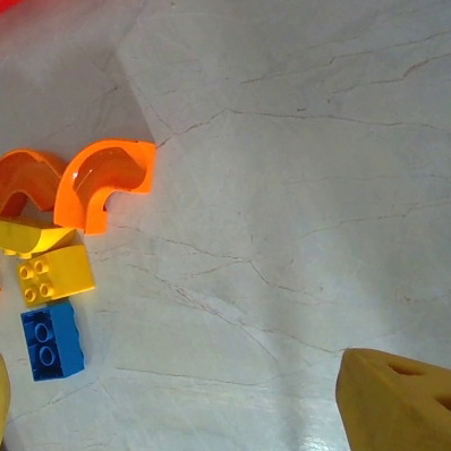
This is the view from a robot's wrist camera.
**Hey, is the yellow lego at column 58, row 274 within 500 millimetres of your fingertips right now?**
Yes

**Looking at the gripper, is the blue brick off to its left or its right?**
Left

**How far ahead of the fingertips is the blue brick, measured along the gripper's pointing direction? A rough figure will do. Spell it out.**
One hundred sixty-five millimetres

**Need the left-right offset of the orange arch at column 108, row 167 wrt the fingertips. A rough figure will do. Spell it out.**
Left thirty-nine millimetres

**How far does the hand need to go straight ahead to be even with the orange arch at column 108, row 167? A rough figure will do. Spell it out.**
Two hundred millimetres

